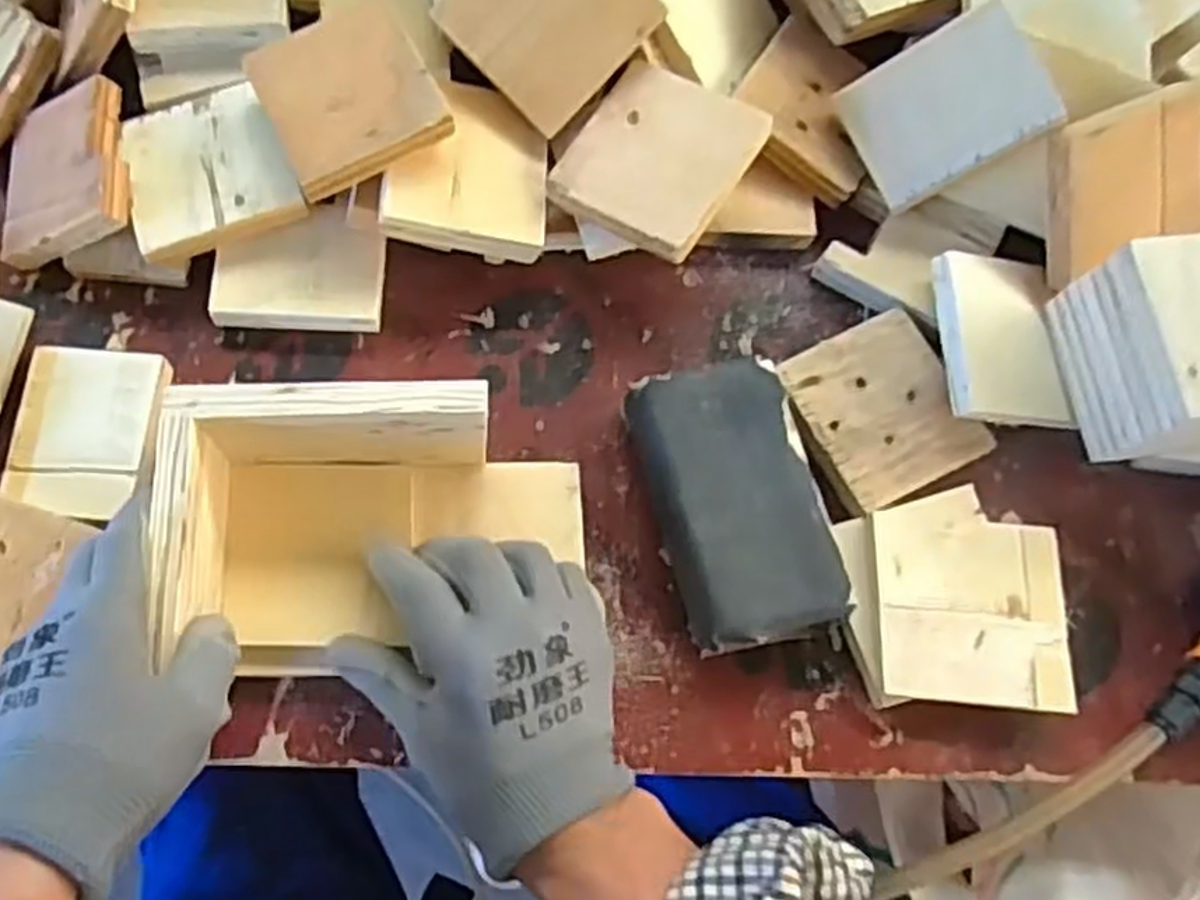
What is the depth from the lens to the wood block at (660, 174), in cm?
50.0
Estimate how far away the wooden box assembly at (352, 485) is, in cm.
44.1
